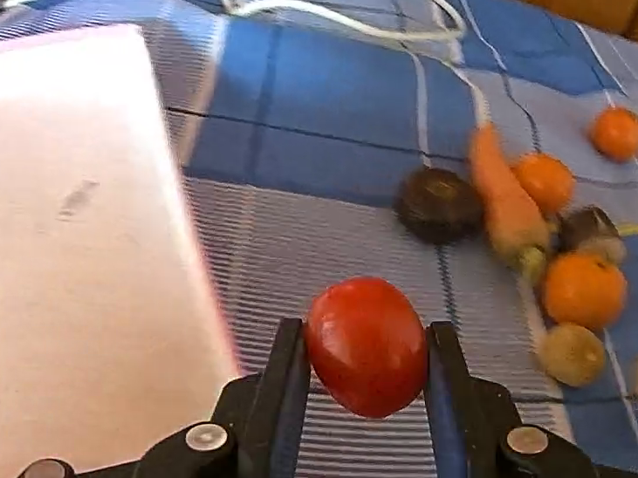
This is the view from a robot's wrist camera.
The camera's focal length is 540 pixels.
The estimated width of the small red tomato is 25 mm.
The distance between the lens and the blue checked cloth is 299 mm.
